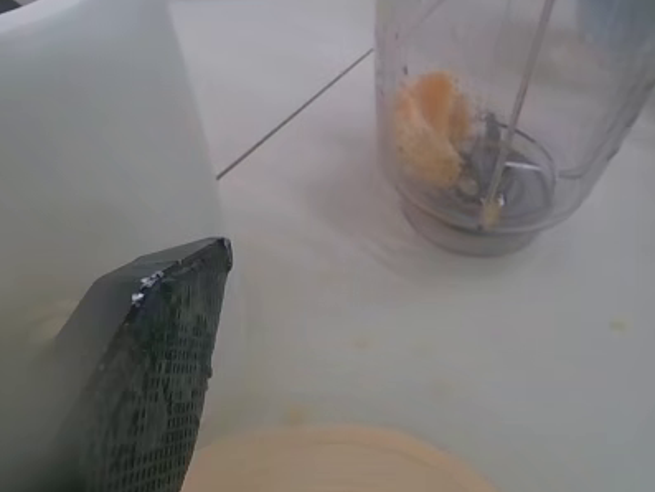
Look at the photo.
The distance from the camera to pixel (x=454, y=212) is 27.3 cm.
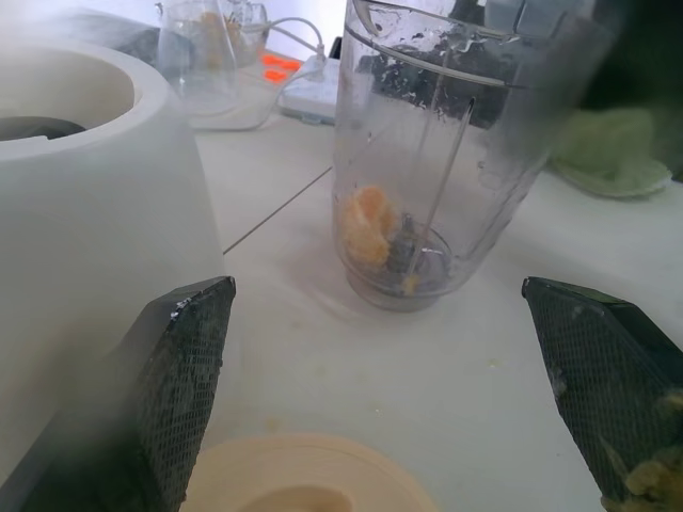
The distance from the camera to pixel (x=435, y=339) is 27.4 cm.
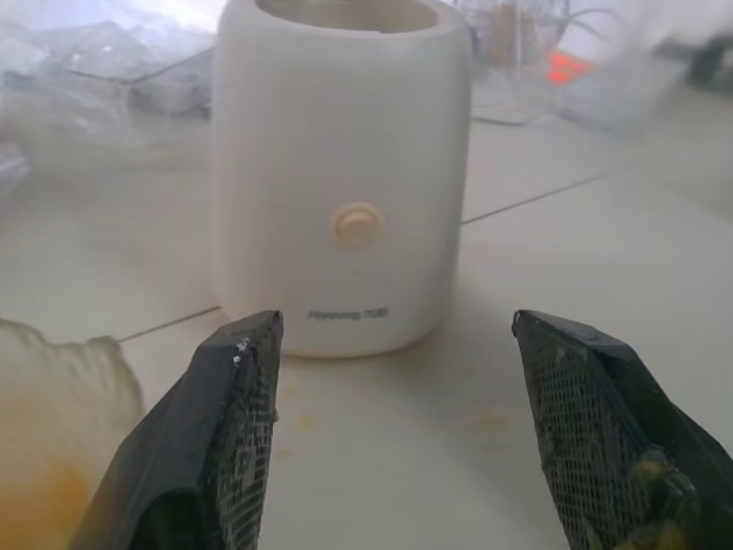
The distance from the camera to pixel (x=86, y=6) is 49.3 cm.
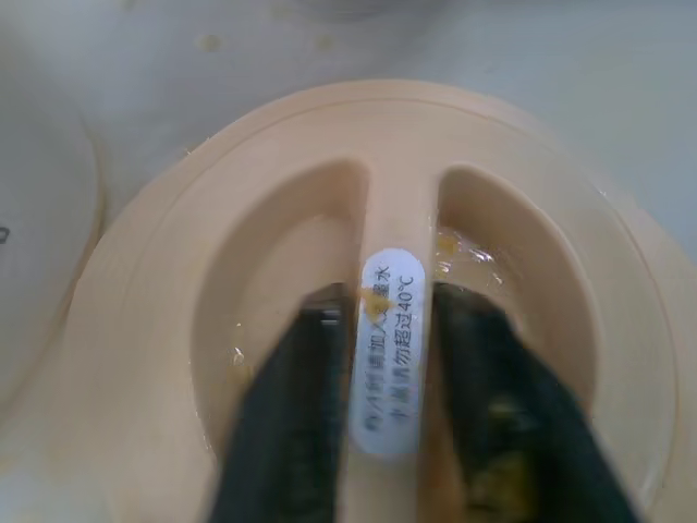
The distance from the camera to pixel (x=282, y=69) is 14.0 cm.
